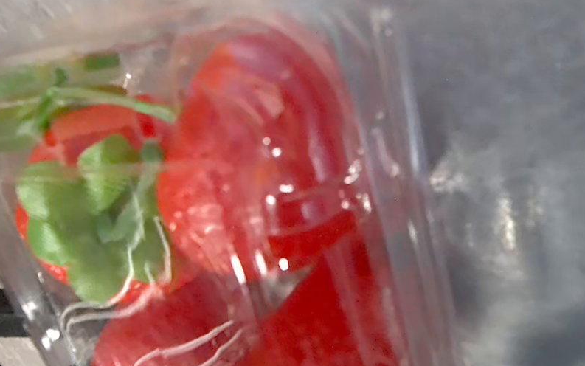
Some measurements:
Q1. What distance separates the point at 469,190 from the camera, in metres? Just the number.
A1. 0.087

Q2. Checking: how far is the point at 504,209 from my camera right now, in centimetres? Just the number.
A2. 8.5

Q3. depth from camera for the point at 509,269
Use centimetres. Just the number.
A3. 8.9

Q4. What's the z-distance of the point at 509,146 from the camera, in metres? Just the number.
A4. 0.080

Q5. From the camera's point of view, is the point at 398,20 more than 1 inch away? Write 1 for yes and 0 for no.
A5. 1

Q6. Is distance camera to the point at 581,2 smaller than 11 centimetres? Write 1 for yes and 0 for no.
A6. 1

